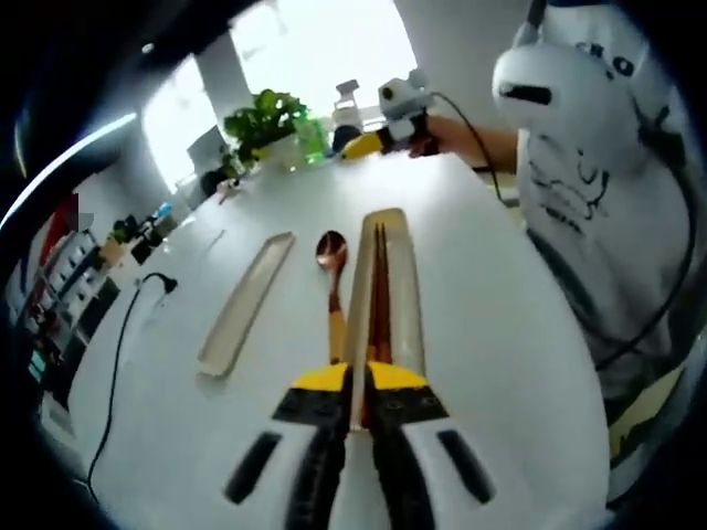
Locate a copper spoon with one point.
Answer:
[331, 263]

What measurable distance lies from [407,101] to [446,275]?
0.827 ft

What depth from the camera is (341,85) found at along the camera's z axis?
119.2 cm

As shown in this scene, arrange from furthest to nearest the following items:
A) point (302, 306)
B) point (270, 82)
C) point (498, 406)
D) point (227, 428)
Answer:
point (270, 82)
point (302, 306)
point (227, 428)
point (498, 406)

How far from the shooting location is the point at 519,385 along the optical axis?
0.108 m

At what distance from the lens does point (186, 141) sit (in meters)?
2.340

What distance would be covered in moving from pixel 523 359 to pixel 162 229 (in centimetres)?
345.4

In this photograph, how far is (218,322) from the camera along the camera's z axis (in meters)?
0.234

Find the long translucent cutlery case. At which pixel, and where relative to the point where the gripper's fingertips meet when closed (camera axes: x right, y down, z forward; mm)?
(404,289), offset (42, -26, 80)

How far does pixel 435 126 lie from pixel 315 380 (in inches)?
14.06

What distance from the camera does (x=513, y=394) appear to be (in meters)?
0.106

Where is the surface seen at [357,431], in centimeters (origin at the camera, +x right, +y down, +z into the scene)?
(-0.2, 10.8, 12.0)

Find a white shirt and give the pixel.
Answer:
[597, 188]

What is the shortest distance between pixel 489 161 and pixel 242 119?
881mm

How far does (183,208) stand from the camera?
2.575m

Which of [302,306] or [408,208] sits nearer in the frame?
[302,306]

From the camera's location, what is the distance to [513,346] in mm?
131

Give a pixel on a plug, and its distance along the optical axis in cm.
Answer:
(169, 285), 34.5 cm

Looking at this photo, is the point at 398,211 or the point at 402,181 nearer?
the point at 398,211

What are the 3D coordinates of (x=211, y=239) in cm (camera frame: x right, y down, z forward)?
(-37.5, -6.0, 49.5)

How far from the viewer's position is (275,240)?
35.8 cm
